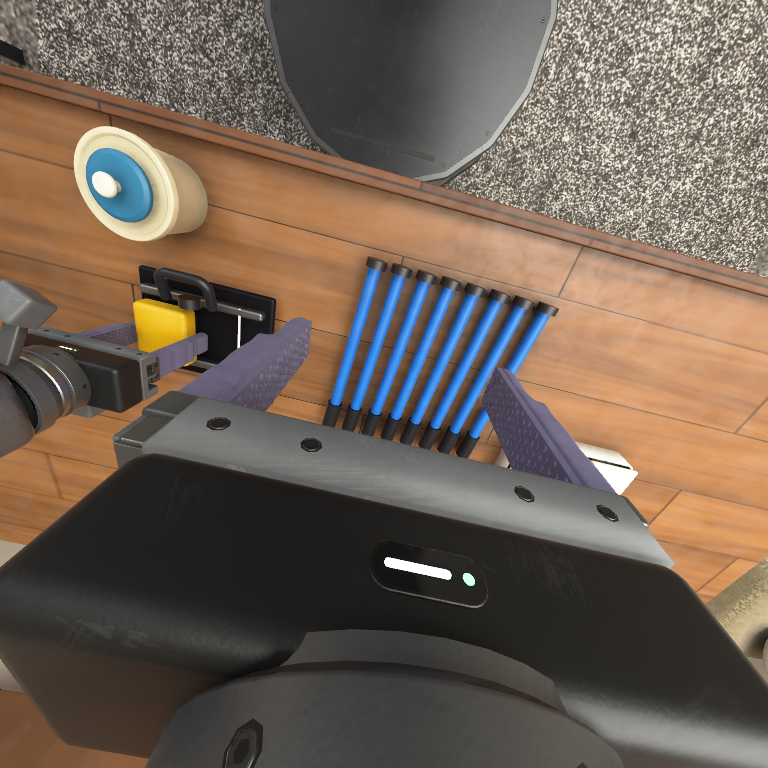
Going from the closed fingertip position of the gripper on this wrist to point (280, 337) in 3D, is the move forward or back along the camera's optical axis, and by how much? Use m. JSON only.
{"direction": "back", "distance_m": 0.043}

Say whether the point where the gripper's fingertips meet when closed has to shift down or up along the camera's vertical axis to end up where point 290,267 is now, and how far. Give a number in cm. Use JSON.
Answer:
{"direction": "up", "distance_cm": 13.6}

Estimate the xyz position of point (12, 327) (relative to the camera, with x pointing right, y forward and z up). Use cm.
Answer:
(-26.7, 22.0, 4.1)

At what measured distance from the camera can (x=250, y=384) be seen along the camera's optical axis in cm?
10.7

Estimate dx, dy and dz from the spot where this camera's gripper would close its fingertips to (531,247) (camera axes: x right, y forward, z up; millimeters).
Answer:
(167, 181, 150)

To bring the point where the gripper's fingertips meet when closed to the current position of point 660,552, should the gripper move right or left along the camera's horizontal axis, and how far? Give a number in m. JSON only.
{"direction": "right", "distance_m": 0.049}

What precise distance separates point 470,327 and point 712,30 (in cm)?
114.0

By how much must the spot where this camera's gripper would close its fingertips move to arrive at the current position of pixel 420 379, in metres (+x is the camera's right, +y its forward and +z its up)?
(0.044, 0.267, -0.007)

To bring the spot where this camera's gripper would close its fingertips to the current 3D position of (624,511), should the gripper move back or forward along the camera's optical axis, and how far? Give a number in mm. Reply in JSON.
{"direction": "back", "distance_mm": 111}

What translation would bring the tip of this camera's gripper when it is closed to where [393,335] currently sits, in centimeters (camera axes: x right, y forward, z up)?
(0.3, 24.0, 5.4)

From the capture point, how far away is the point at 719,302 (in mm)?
381

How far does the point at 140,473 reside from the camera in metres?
0.051

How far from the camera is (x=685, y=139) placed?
869 mm

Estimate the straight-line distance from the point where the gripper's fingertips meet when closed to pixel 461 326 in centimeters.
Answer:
23.5

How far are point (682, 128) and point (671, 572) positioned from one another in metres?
1.348

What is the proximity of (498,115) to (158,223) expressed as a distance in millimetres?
744

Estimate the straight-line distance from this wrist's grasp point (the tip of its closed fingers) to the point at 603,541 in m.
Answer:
0.134

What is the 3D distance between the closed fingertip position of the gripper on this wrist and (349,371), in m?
0.259

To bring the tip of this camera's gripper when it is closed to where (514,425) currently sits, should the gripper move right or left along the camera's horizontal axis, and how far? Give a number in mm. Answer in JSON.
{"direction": "right", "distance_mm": 51}

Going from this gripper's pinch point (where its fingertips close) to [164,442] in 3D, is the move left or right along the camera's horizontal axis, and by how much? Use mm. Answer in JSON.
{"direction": "left", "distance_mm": 53}
